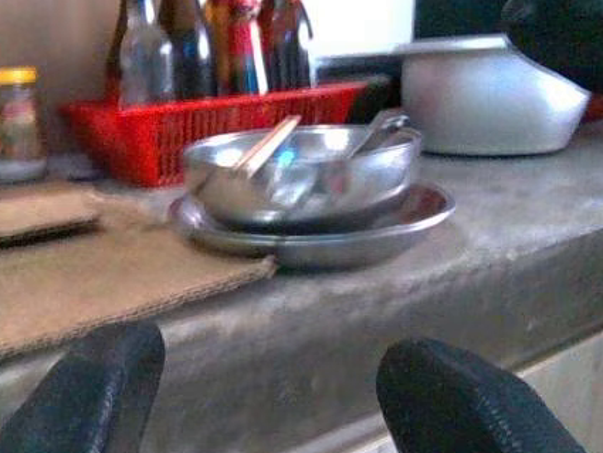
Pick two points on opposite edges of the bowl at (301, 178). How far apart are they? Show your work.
Actual span ≈ 12.6 cm
Edge pixels: (186, 186), (412, 172)
Span in pixels = √((412 - 186)² + (186 - 172)²) = 226 px
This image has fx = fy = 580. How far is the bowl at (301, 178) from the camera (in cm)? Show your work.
Distance = focal length × actual span / span in pixels = 580 × 12.6 / 226 = 32.3 cm
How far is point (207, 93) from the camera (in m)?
0.615
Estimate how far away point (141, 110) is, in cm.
52.4
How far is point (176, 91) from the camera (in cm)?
58.8
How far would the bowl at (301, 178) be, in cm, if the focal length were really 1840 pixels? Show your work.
Distance = focal length × actual span / span in pixels = 1840 × 12.6 / 226 = 102.6 cm
